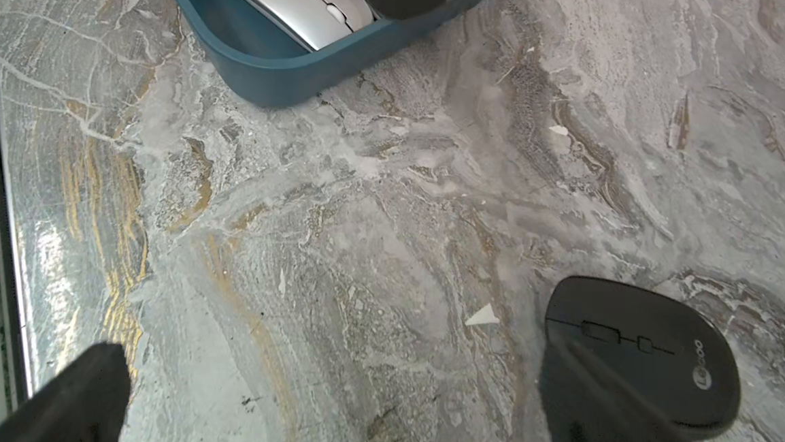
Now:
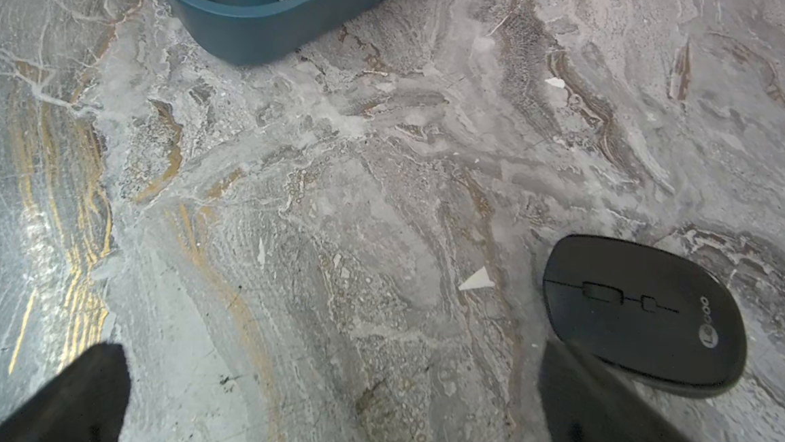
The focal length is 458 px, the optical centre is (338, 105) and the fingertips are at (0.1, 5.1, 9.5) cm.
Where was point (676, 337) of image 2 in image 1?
[671, 378]
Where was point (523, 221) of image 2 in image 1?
[527, 261]
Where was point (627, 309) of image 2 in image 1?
[624, 349]
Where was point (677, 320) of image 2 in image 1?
[673, 361]
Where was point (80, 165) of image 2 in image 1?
[121, 195]
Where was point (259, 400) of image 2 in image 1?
[277, 421]
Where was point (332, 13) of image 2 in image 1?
[351, 63]
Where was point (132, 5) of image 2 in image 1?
[170, 50]
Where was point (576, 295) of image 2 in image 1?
[576, 333]
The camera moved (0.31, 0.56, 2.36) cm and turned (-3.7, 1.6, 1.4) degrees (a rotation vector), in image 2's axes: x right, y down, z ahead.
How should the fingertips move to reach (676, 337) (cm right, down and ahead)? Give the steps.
Match in image 1: (671, 378)
Lens distortion: small
Without the rotation = (671, 378) rotated by (3.7, -1.6, -1.4) degrees = (647, 327)
Parallax in x = 647 - 676 = -29 px
Pixels from centre = 647 - 338 = 309 px
Depth = (focal length * move right - pixels from centre * move ahead) / parallax = (458 * 0.31 - 309 * 2.36) / (-29) = (141.98 - 729.24) / (-29) = -587.26 / (-29) = 20.3 cm
Right of the camera: about 15.1 cm
Down from the camera: about 9.6 cm
Offset = (right, down, depth) - fingertips = (15.1, 9.6, 20.3) - (0.1, 5.1, 9.5) = (15.0, 4.5, 10.8) cm
Between the fingers? no
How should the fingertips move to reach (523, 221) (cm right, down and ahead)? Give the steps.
Match in image 1: (527, 261)
Lens distortion: small
Without the rotation = (527, 261) rotated by (3.7, -1.6, -1.4) degrees = (512, 223)
Parallax in x = 512 - 523 = -11 px
Pixels from centre = 512 - 338 = 174 px
Depth = (focal length * move right - pixels from centre * move ahead) / parallax = (458 * 0.31 - 174 * 2.36) / (-11) = (141.98 - 410.64) / (-11) = -268.66 / (-11) = 24.4 cm
Right of the camera: about 9.9 cm
Down from the camera: about 5.8 cm
Offset = (right, down, depth) - fingertips = (9.9, 5.8, 24.4) - (0.1, 5.1, 9.5) = (9.8, 0.7, 14.9) cm
Between the fingers? no
